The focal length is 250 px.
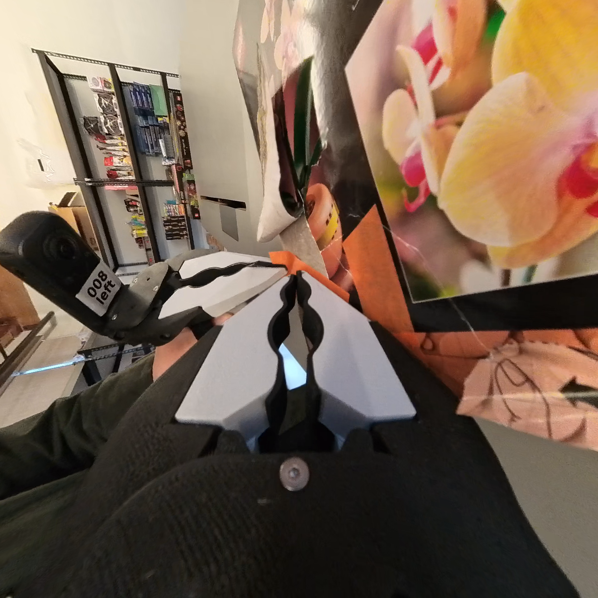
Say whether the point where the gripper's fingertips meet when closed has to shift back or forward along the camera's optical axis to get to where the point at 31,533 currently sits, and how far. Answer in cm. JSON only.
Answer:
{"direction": "forward", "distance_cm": 7.0}

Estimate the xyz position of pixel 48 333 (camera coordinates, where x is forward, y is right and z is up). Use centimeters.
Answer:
(364.1, -364.1, -49.5)

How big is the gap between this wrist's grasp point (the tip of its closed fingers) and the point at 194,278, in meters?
0.098

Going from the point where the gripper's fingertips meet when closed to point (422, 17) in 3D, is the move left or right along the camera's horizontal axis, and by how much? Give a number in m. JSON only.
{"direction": "right", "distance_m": 0.032}

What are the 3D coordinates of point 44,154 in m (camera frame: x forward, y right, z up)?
(2.879, -2.922, 1.657)

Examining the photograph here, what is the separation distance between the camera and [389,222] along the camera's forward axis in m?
0.084

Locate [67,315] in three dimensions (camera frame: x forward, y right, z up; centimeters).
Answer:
(389.3, -358.8, -25.9)

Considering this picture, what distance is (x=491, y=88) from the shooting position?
2.11 inches

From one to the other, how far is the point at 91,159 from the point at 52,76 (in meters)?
0.887

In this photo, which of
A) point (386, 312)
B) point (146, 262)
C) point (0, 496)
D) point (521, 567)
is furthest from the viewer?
point (146, 262)

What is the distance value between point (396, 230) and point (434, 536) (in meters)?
0.075

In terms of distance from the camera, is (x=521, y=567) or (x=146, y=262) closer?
(x=521, y=567)

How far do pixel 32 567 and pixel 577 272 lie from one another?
0.384 meters

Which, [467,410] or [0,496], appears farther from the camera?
[0,496]

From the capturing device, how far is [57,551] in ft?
0.146

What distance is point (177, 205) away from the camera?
11.908 ft

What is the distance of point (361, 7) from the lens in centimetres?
7.7

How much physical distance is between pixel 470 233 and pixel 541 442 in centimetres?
11.7

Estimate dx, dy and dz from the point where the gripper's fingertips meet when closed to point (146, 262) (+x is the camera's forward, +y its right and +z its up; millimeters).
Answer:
(3986, -2519, 591)

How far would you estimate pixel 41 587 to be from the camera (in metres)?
0.040

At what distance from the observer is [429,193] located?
0.071 meters

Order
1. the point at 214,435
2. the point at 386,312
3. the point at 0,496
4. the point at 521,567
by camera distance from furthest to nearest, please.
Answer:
1. the point at 0,496
2. the point at 386,312
3. the point at 214,435
4. the point at 521,567

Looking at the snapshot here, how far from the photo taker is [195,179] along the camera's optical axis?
1410 mm

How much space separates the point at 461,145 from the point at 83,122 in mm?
4691

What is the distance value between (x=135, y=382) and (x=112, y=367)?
3312 mm

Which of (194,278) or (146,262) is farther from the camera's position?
(146,262)

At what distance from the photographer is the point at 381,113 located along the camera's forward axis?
0.078 metres
